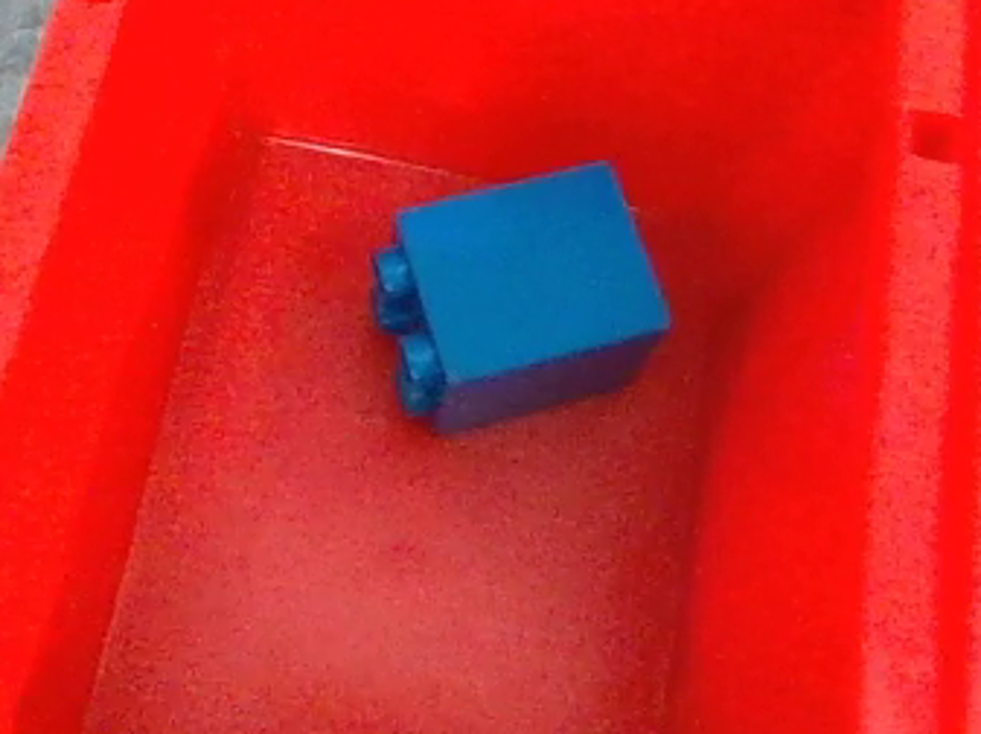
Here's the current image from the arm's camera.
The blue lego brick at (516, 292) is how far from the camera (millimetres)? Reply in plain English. The depth is 186 mm.
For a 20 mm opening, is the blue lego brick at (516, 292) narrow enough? No.
